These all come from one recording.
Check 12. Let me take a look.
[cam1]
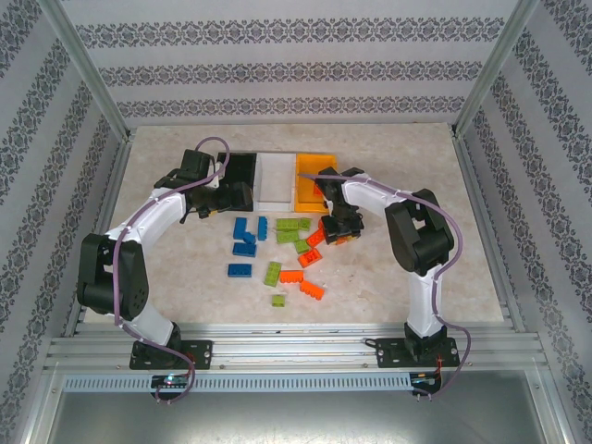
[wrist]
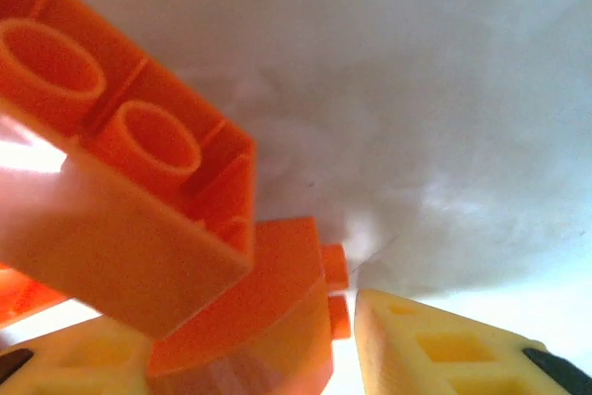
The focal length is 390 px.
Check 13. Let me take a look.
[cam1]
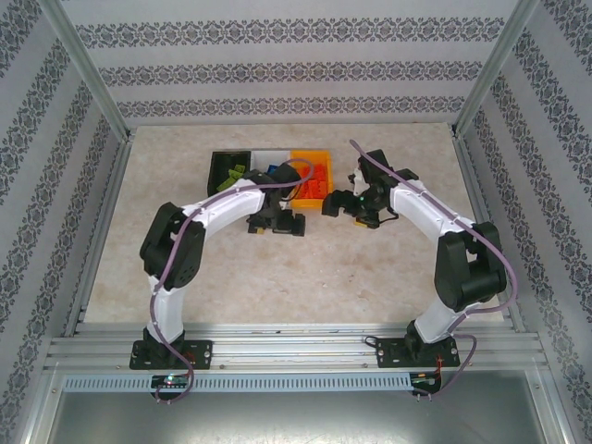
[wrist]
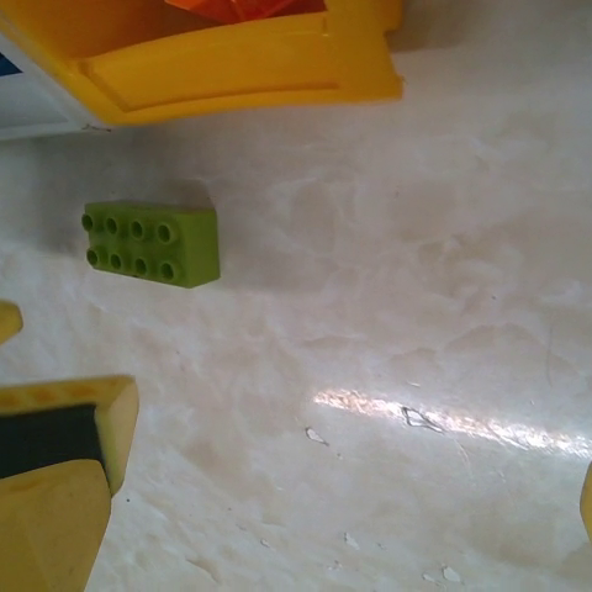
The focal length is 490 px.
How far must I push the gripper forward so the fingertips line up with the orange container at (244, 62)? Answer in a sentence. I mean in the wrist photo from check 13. Moving straight along its axis, the tool tip reaches the level of the orange container at (244, 62) after 0.090 m.
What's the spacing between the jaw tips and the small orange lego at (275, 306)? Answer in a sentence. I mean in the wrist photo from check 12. From the fingertips, the distance to the small orange lego at (275, 306) comes to 0.033 m.
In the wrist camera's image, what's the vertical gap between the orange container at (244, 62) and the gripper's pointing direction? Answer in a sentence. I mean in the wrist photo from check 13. The vertical component of the orange container at (244, 62)'s offset from the gripper axis, in the wrist image, is 0.074 m up.
